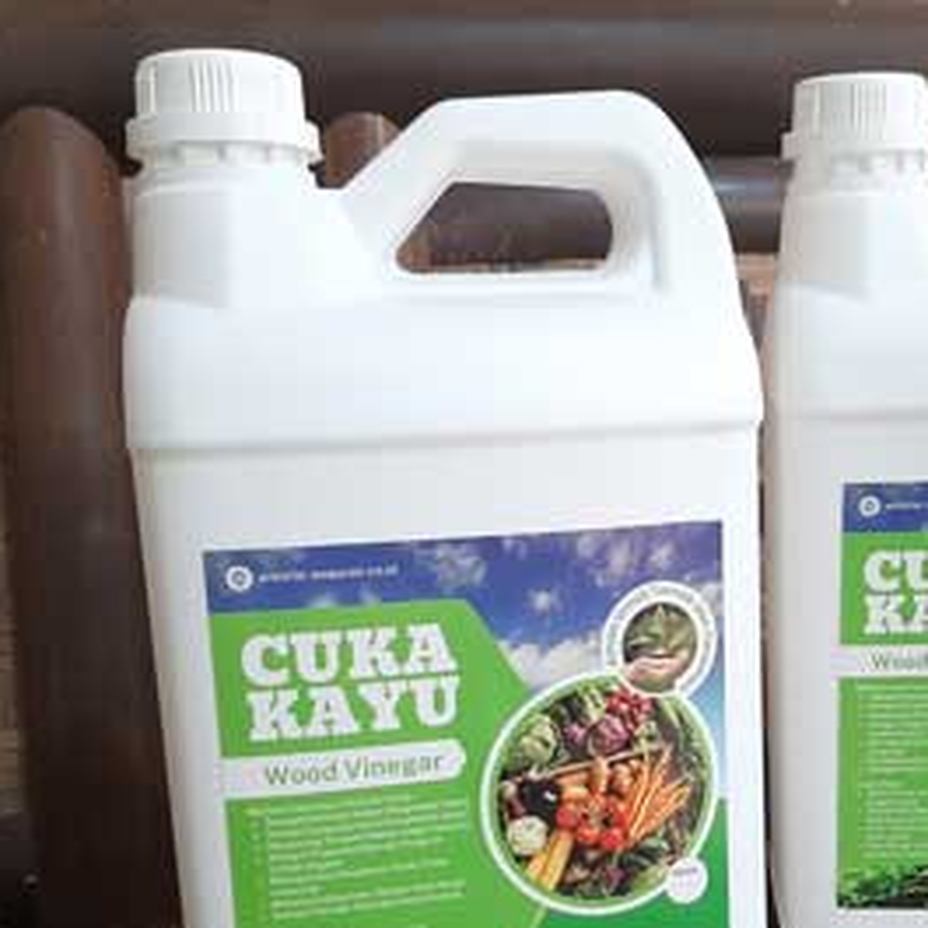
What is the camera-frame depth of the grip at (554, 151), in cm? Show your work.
Edge pixels: (326, 194), (716, 194)
Real size across the view ≈ 11.8 cm
Size in the image = 716 − 326 = 390 px
Focal length ≈ 1310 px
Depth = focal length × real size ÷ size in the image = 1310 × 11.8 ÷ 390 = 39.6 cm
